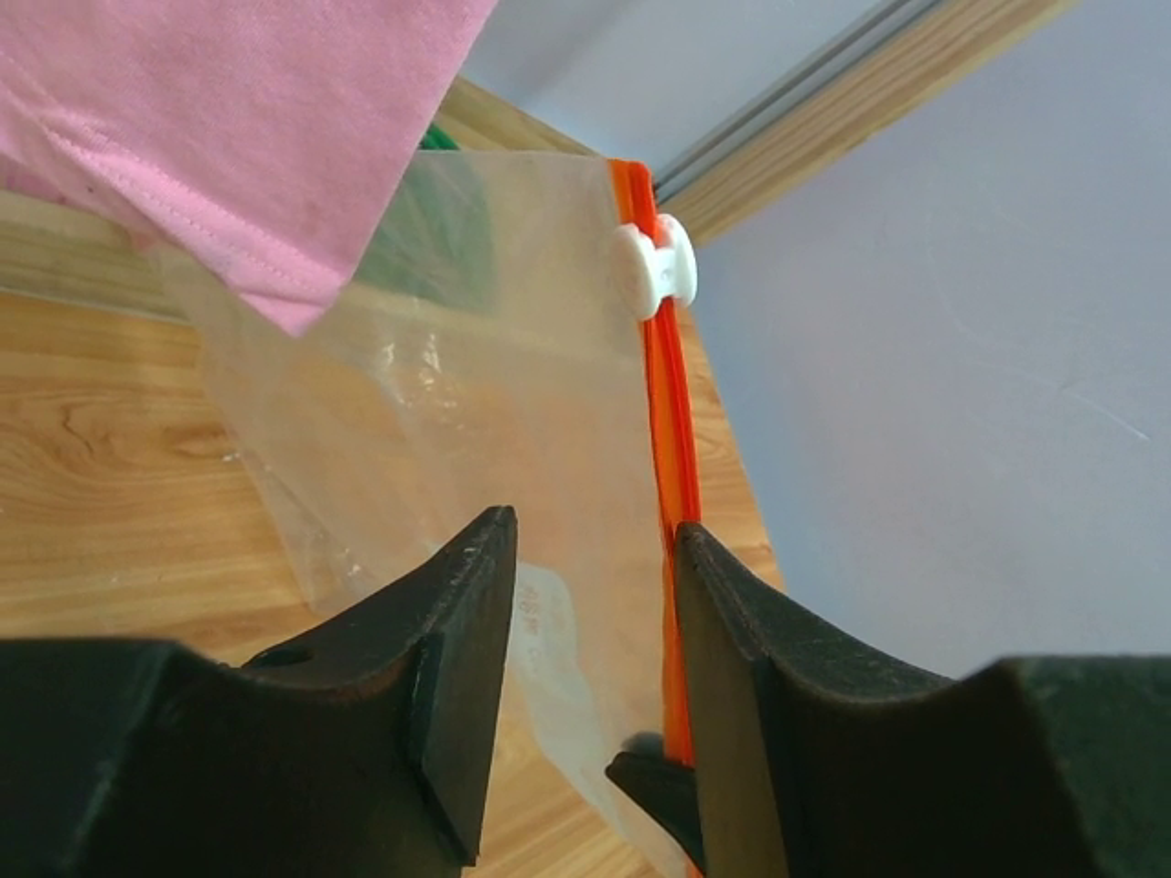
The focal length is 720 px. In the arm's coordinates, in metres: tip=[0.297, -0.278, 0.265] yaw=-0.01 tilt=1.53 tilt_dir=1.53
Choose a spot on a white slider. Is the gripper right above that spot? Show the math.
White slider: pixel (654, 269)
Where the gripper would land: (163, 740)
Error right in the picture ≈ -0.037 m, ignoring height (the point only appears right of the landing spot because of the viewpoint)
Error up in the picture ≈ 0.011 m
Picture right, in the arm's axes = (cos(yaw), sin(yaw)) = (cos(-0.01), sin(-0.01)) = (1.000, -0.010)
Picture up, in the arm's axes = (-sin(yaw), cos(yaw)) = (0.010, 1.000)
Move = error right × picture right + error up × picture up = -0.037 × (1.000, -0.010) + 0.011 × (0.010, 1.000) = (-0.037, 0.011) m
Goal = tip + move = (0.297, -0.278) + (-0.037, 0.011) = (0.260, -0.267) m
Distance to move = √((-0.037)² + 0.011²) = 0.039 m
Lined up (within 0.02 m)? 0.039 ≥ 0.02, so no
